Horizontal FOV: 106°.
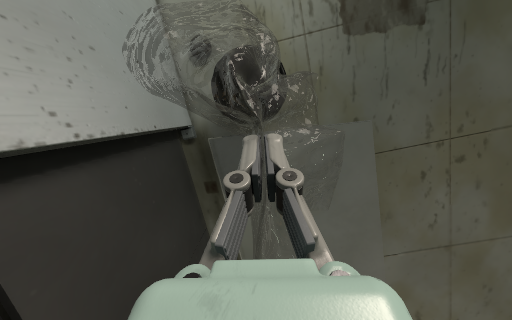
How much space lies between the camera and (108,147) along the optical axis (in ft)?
1.637

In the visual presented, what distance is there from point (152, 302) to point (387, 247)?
134.1 cm

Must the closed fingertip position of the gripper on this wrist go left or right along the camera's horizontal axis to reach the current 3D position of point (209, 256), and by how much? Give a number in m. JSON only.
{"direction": "left", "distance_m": 0.024}

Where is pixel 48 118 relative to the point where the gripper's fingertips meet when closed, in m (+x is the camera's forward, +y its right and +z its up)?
(0.189, -0.356, 0.069)

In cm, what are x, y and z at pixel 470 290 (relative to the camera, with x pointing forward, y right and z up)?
(110.4, 123.3, -75.0)

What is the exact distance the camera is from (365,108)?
0.902 m

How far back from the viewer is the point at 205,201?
1.045m

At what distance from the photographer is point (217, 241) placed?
0.076m

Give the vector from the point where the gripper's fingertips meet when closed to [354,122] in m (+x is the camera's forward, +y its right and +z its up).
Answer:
(0.779, 0.464, 0.178)

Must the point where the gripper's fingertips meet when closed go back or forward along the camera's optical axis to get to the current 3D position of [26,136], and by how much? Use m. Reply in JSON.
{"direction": "forward", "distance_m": 0.154}

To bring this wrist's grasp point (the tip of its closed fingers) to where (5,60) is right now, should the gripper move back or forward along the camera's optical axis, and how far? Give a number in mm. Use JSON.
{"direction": "forward", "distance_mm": 148}

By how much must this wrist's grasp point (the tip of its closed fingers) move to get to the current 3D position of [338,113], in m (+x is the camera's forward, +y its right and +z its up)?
(0.776, 0.387, 0.220)

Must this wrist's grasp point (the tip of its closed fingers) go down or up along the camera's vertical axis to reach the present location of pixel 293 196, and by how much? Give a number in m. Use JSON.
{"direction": "down", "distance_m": 0.018}

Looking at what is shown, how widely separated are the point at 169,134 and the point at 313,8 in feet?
2.678

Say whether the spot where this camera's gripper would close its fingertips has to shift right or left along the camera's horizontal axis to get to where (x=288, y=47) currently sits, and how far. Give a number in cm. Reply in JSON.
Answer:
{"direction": "right", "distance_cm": 14.0}

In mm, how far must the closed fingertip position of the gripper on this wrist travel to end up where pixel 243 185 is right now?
42

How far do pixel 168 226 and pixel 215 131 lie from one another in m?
0.479

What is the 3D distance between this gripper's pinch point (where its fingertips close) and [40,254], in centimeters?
43.9

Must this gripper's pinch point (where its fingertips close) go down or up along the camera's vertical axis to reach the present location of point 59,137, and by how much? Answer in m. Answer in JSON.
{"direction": "up", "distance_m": 0.039}

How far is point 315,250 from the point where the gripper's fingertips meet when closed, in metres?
0.073
